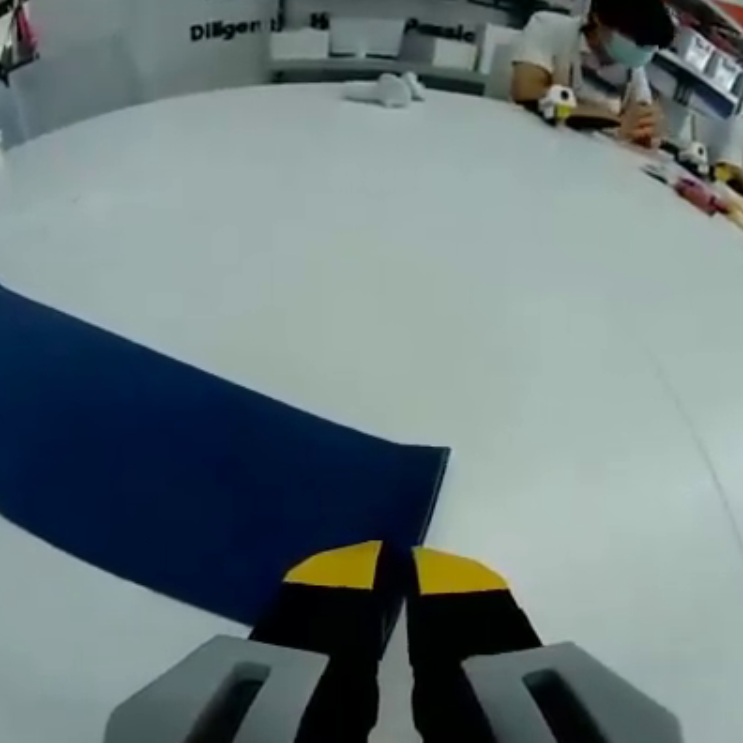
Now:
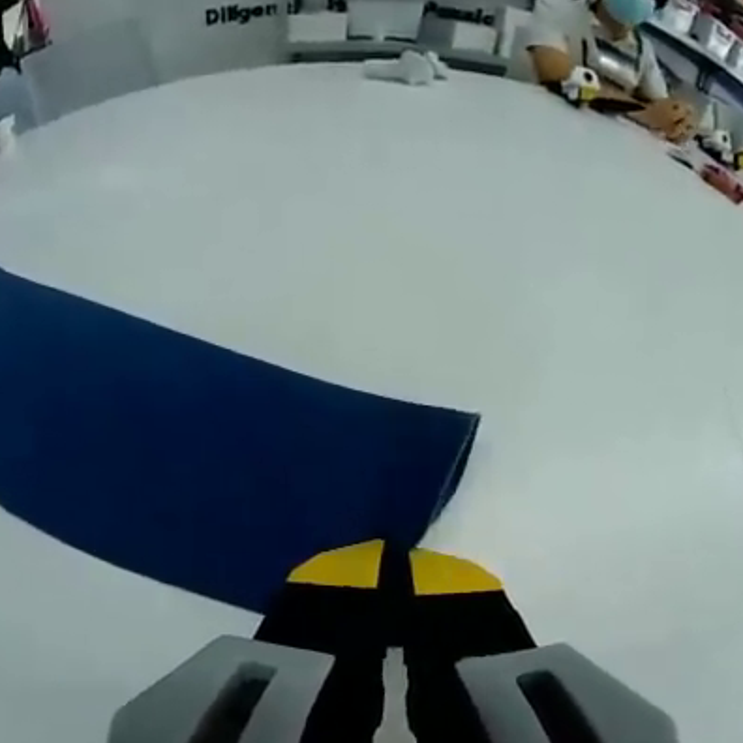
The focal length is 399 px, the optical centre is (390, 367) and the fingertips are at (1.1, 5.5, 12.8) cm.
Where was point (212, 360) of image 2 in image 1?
[198, 383]
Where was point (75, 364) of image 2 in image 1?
[70, 384]
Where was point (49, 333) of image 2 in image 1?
[44, 352]
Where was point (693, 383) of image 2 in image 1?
[661, 402]
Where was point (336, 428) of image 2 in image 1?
[314, 452]
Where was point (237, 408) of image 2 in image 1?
[222, 430]
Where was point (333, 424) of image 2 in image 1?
[311, 448]
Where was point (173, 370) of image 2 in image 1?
[162, 391]
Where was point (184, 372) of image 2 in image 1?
[173, 394]
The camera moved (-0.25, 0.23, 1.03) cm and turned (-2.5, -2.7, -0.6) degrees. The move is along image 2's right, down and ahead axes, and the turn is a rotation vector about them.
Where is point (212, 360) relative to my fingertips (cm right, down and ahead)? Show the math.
In image 1: (198, 383)
Lens distortion: too large to triangulate
Depth ≈ 14.7 cm
Right of the camera ≈ -7.1 cm
Down from the camera ≈ -0.3 cm
From the fingertips = (right, down, depth) − fingertips = (-7.1, -0.3, 14.7) − (1.1, 5.5, 12.8) = (-8.2, -5.8, 1.9) cm
Between the fingers? no
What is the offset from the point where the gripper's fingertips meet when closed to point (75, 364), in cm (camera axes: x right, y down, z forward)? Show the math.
In image 1: (70, 384)
Lens distortion: too large to triangulate
Depth ≈ 13.8 cm
Right of the camera ≈ -14.2 cm
Down from the camera ≈ -0.1 cm
From the fingertips = (right, down, depth) − fingertips = (-14.2, -0.1, 13.8) − (1.1, 5.5, 12.8) = (-15.3, -5.6, 1.0) cm
Between the fingers? no
